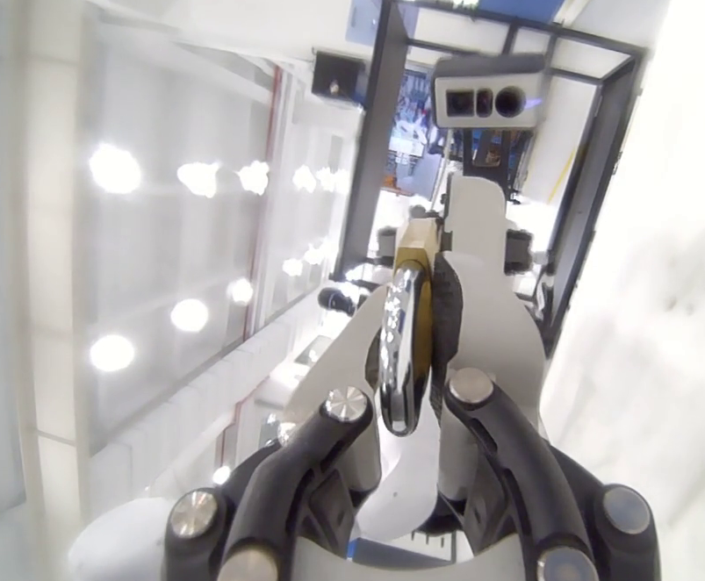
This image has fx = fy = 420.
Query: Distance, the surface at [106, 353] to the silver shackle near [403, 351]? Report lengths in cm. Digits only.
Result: 401.1
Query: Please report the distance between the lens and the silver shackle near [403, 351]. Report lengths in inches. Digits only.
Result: 3.9
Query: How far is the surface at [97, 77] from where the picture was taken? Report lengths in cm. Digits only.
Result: 290.8
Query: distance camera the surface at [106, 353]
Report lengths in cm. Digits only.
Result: 359.5
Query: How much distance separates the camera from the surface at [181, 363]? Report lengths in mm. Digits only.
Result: 4450
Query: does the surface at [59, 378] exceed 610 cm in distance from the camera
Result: No.
